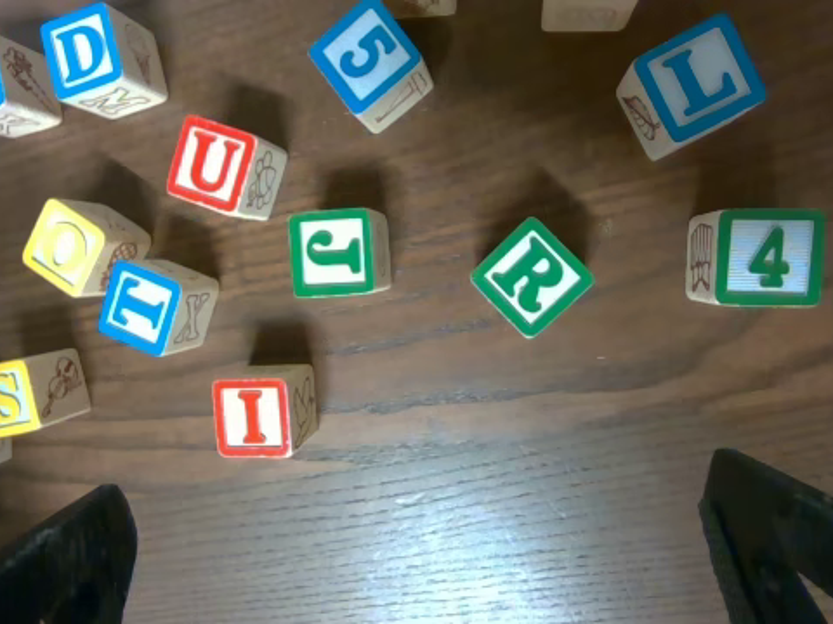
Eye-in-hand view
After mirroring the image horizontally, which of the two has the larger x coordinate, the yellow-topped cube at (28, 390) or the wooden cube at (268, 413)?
the yellow-topped cube
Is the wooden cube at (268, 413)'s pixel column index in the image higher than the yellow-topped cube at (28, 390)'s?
yes
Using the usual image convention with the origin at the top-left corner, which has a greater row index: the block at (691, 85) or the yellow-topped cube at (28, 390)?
the yellow-topped cube
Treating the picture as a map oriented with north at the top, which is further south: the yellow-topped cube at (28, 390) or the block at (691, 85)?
the yellow-topped cube
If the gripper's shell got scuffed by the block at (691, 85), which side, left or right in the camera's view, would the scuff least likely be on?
left
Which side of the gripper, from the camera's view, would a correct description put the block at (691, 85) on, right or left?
right
